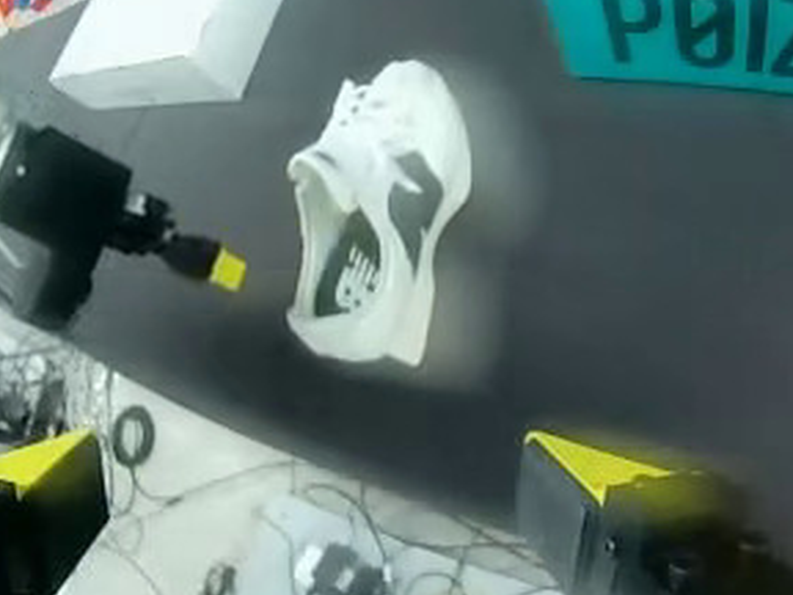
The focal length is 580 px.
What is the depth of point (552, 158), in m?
0.477
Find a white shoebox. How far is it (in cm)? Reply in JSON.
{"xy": [183, 12], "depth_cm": 70.0}
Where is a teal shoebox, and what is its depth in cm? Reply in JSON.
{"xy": [769, 20], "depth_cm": 30.9}
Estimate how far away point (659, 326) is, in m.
0.381
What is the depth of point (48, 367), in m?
1.986
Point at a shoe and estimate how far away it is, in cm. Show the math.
Location: (384, 177)
Endpoints: (298, 213), (455, 213)
Size in pixels = 455 - 298 = 157 px
True size: about 13.6 cm
Depth = focal length * true size / size in pixels = 580 * 13.6 / 157 = 50.2 cm
